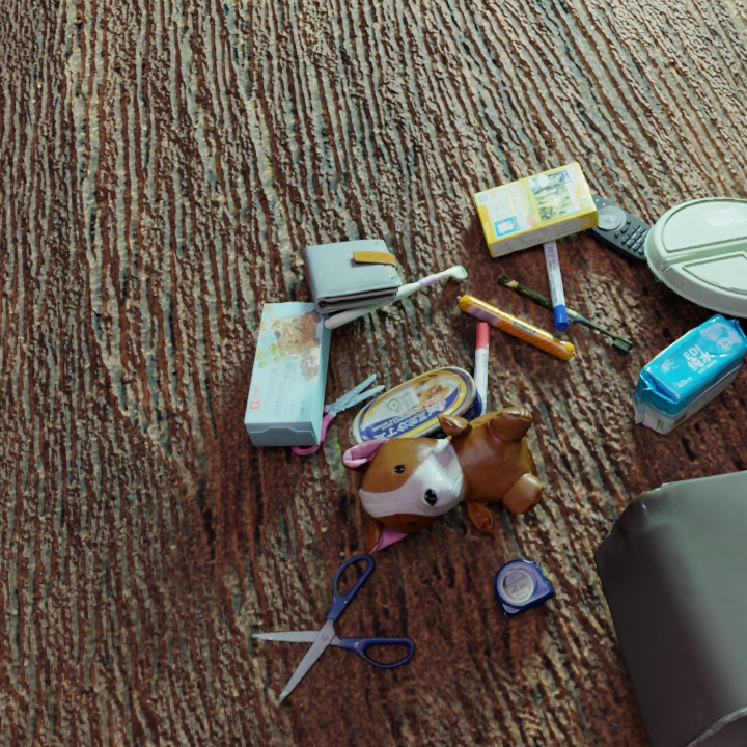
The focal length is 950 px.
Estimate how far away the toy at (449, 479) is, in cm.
98.7
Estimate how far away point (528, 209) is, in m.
1.165
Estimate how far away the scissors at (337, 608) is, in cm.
97.9
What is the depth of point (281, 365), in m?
1.056
